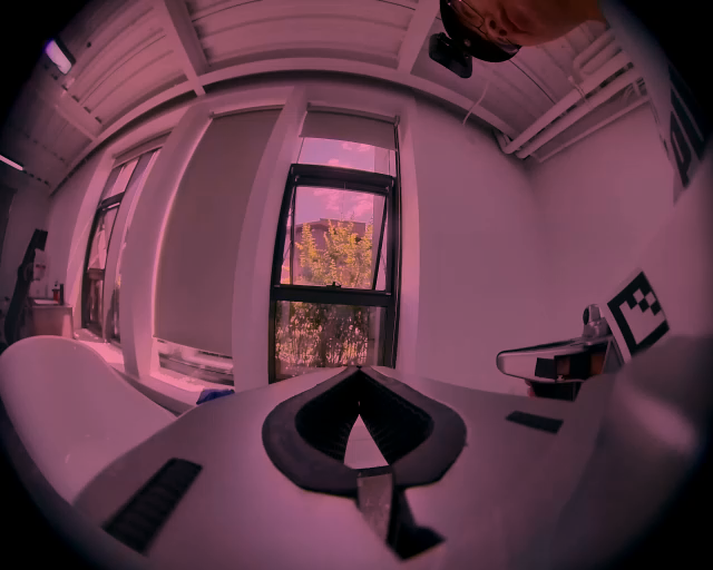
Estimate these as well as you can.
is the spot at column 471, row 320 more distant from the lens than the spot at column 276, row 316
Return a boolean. false
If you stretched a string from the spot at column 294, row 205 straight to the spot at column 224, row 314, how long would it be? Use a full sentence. The distance of the spot at column 294, row 205 from the spot at column 224, row 314 is about 85.4 centimetres.
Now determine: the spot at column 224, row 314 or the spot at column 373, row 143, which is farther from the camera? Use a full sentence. Of the two, the spot at column 224, row 314 and the spot at column 373, row 143, the farther is the spot at column 373, row 143.
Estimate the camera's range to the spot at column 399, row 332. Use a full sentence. The distance between the lens and the spot at column 399, row 332 is 97.9 centimetres.
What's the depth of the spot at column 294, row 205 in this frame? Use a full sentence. From the lens, the spot at column 294, row 205 is about 111.2 centimetres away.
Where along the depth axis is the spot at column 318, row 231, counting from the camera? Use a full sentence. Relative to the camera, the spot at column 318, row 231 sits at a depth of 118.1 centimetres.
